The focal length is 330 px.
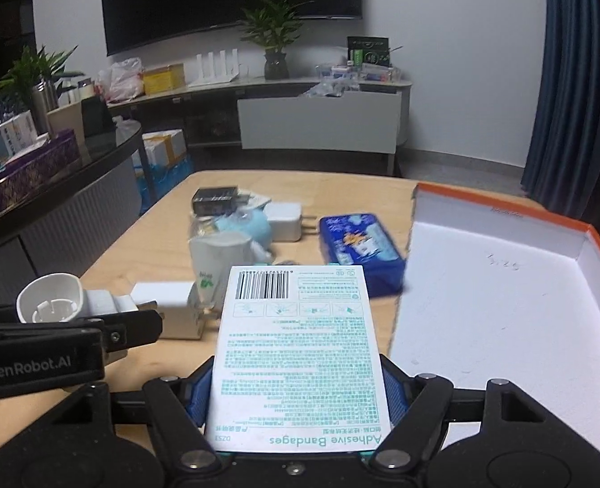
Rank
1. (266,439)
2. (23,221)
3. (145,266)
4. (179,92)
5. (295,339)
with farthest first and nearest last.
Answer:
(179,92) > (23,221) > (145,266) > (295,339) > (266,439)

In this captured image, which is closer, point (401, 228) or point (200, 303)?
point (200, 303)

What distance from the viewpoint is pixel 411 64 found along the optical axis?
4.298 feet

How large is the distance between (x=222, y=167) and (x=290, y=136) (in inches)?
19.77

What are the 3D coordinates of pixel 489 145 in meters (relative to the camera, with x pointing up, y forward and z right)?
(0.515, 1.428, 0.934)

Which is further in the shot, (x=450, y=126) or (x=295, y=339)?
(x=450, y=126)

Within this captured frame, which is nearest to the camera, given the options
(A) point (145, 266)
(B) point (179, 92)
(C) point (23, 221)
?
(A) point (145, 266)

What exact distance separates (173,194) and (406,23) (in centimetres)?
134.6

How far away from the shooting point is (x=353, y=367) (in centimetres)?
10.7

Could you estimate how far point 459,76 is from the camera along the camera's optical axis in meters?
1.27

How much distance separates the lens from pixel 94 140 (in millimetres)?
627

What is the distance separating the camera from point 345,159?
1535mm

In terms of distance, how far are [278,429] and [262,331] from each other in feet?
0.12

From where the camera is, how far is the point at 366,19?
1.23 m

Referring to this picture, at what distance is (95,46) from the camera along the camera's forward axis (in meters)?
1.41

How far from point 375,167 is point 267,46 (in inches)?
27.77

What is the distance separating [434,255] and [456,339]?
10.4 cm

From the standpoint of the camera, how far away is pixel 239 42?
1.35 metres

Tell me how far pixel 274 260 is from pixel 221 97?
118.5cm

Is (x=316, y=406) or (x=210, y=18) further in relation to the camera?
(x=210, y=18)

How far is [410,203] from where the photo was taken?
15.66 inches

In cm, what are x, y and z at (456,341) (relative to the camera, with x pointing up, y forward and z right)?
(-6.7, 21.5, 11.3)

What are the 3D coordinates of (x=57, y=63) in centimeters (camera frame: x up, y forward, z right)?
(51.1, 62.3, -63.9)
